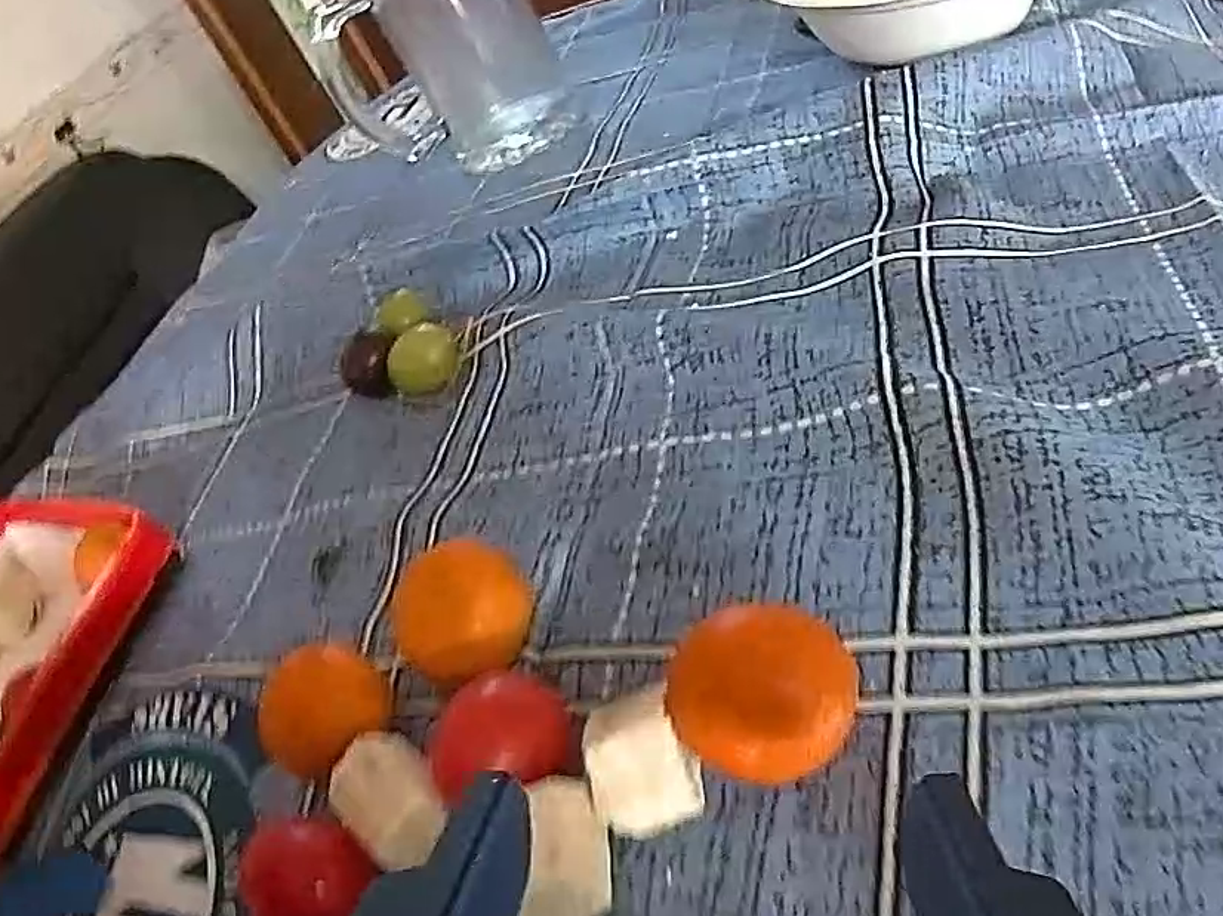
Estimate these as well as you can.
<question>In the camera's view, which way would the orange at (764, 685) need to slide to line up with the red tomato at (510, 725): right or left?</question>
<answer>left</answer>
<question>If something is placed just right of the orange at (764, 685) in the picture, is it on the side of the orange at (764, 685) that faces the red tomato at (510, 725)?</question>
<answer>no</answer>
